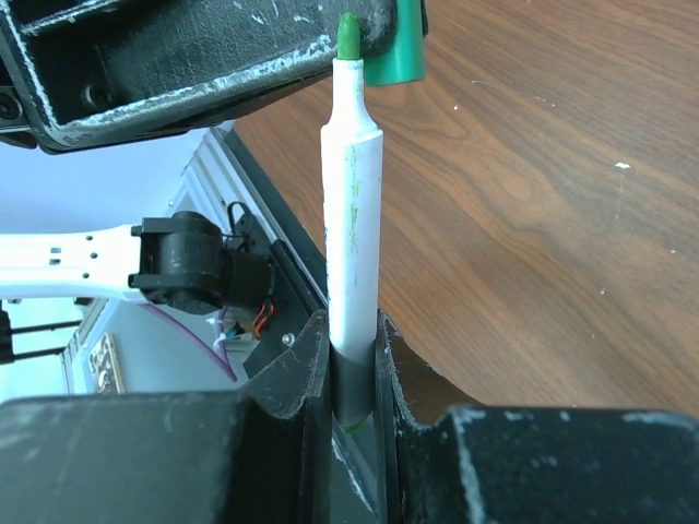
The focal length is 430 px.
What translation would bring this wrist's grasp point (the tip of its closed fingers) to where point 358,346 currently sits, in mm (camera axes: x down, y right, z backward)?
(2, 2, 42)

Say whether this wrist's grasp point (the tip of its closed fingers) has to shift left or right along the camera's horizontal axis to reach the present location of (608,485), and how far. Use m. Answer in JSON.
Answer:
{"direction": "right", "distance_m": 0.019}

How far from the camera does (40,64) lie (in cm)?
9.4

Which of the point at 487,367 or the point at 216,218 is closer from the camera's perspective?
the point at 487,367

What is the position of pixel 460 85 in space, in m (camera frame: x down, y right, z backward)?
(-0.165, 0.092, -0.385)

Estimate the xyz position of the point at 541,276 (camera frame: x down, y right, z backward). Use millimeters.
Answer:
(6, 133, -312)

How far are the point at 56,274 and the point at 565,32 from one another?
1.502 feet

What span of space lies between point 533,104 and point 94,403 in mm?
372

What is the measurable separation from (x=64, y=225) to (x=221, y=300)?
0.389 meters

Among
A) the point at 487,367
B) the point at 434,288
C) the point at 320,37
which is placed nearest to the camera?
the point at 320,37

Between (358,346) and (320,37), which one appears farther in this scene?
(358,346)

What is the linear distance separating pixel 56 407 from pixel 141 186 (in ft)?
2.343

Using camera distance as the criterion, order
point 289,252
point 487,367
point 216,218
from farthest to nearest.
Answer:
point 216,218 → point 289,252 → point 487,367

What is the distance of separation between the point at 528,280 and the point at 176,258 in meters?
0.295

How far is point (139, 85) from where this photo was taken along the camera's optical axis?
0.334ft

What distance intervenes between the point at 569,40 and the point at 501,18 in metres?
0.070

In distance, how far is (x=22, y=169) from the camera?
0.560 m

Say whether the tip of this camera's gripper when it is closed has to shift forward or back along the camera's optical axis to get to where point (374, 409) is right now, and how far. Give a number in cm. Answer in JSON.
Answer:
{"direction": "back", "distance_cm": 2.8}

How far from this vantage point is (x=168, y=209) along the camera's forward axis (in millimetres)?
700

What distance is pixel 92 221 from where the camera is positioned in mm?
655

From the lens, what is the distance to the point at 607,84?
30.5cm

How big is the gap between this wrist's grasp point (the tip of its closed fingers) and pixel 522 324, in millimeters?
207

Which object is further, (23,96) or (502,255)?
(502,255)

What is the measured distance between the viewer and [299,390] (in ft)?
0.268

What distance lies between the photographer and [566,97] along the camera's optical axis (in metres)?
0.323

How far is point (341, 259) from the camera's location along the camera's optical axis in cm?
9.4

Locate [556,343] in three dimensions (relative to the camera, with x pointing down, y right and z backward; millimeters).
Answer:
(52, 138, -298)
